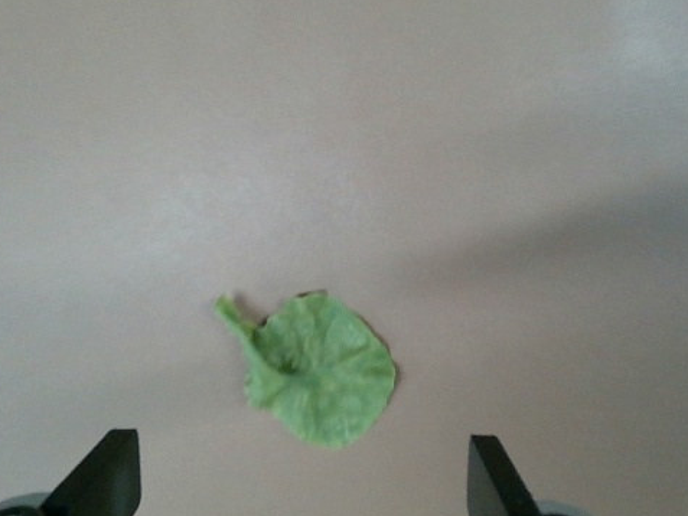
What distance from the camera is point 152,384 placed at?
435 millimetres

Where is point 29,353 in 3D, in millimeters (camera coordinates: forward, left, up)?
(443, 252, -77)

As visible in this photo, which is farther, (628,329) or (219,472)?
(219,472)

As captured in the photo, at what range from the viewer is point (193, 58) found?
15.53 inches

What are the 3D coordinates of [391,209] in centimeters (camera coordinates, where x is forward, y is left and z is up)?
(39.5, -3.3, 3.4)

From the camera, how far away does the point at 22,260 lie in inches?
17.02

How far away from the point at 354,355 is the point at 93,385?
211 millimetres

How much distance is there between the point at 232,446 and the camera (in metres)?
0.436

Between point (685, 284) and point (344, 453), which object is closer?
point (685, 284)

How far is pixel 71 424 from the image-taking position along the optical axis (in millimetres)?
449

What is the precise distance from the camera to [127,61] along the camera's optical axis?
0.400 meters

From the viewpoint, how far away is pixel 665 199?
0.373 meters

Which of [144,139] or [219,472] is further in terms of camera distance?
[219,472]

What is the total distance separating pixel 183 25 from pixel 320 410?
29.6 cm

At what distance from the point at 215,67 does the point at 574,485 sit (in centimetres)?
39.9

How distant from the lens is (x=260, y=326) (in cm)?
41.7

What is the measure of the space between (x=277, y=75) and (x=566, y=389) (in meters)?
0.303
